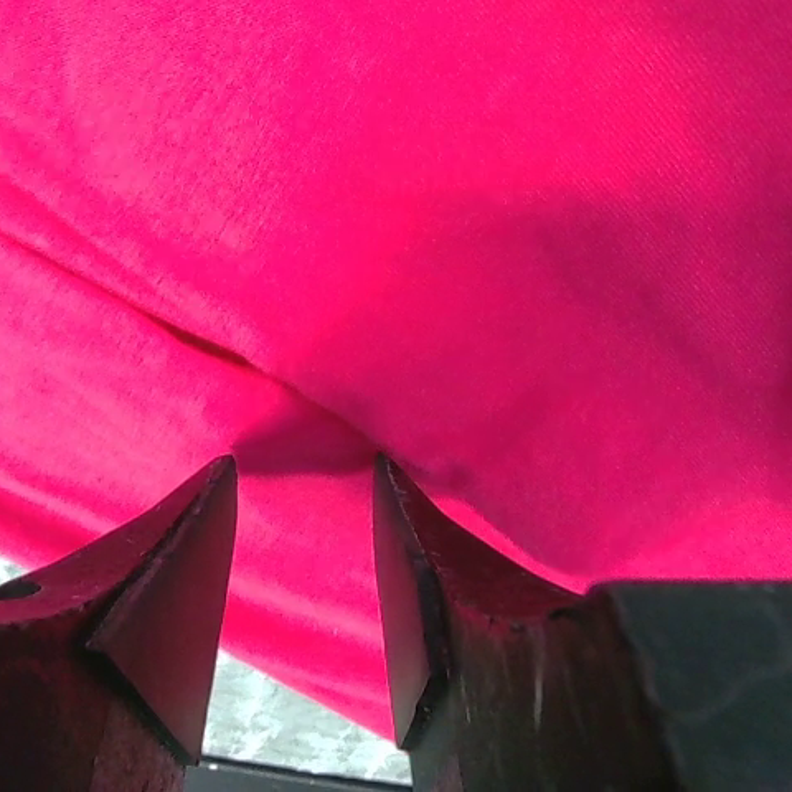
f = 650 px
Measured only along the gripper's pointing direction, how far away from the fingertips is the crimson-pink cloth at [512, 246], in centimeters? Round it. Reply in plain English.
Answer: In the gripper's forward direction, the gap from the tips to the crimson-pink cloth at [512, 246] measures 1 centimeter.
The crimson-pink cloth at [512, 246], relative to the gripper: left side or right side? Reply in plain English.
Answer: The lateral correction needed for the crimson-pink cloth at [512, 246] is to the right.
